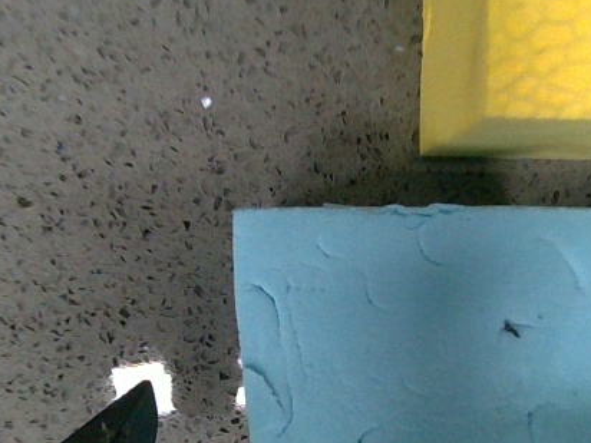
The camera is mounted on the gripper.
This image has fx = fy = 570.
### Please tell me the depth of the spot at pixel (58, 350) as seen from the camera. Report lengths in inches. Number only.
5.8

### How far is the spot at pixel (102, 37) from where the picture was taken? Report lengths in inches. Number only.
5.7

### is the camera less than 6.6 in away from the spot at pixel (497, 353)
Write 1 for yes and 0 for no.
1

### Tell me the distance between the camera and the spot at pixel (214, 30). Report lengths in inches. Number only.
5.6

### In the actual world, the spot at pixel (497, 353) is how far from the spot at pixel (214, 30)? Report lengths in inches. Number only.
4.0

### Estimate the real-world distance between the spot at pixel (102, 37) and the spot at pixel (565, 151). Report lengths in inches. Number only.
4.3

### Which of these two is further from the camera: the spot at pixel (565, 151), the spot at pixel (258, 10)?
spot at pixel (258, 10)

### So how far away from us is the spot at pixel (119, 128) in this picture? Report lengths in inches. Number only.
5.7

